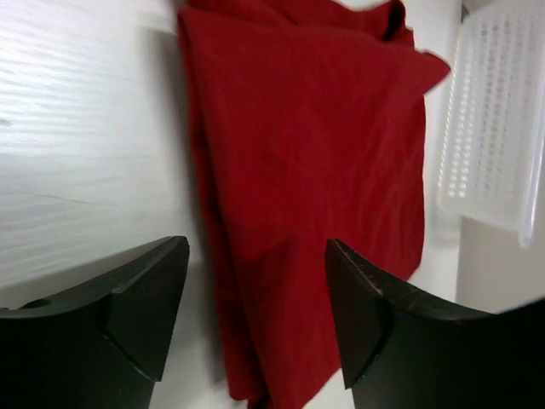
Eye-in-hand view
Of point column 65, row 363 and the white lattice basket at column 493, row 128, is the latter farther from the camera?
yes
Depth reading at point column 239, row 162?
Close to 6.1 inches.
Could you tell me how far apart point column 65, row 363 and the white lattice basket at column 493, row 128 really are?
Estimated: 20.0 inches.
camera to point column 84, row 163 longer than camera to point column 232, row 296?
no
What's the z-distance of point column 397, row 314 from the camera?
I'd say 2.6 inches.
i need the depth for point column 283, row 155
7.1 inches from the camera.
